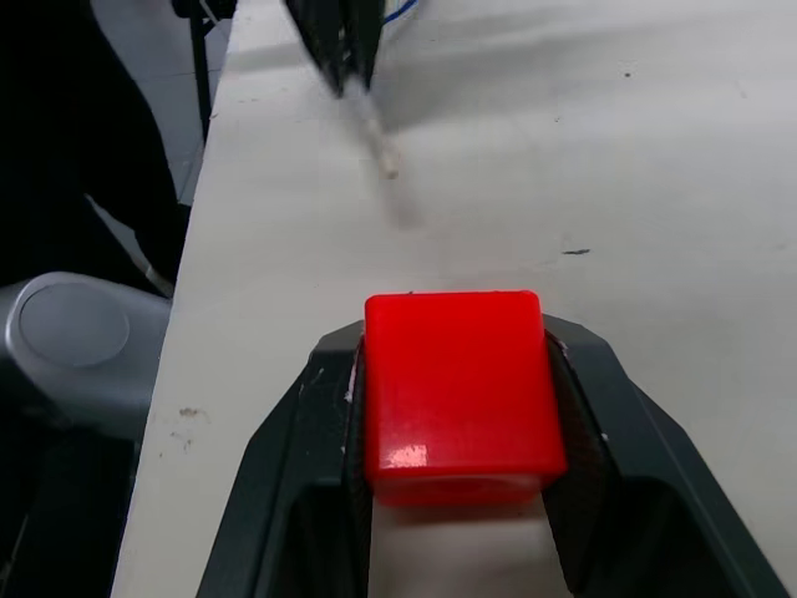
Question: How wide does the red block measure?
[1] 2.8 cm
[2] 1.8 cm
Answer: [1] 2.8 cm

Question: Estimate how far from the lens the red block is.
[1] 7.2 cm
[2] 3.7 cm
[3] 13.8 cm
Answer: [1] 7.2 cm

